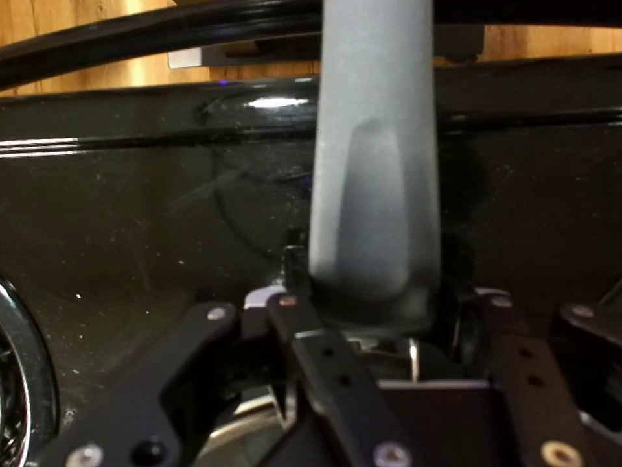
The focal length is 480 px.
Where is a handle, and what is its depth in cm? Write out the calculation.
Pixel: (372, 161)
Opposite edges: (313, 167), (438, 167)
Size in pixels = 438 − 313 = 125 px
Physical size ≈ 3.9 cm
Distance = focal length × physical size / size in pixels = 480 × 3.9 / 125 = 15.0 cm
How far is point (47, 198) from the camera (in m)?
0.234
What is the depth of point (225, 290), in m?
0.227
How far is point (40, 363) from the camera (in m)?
0.242
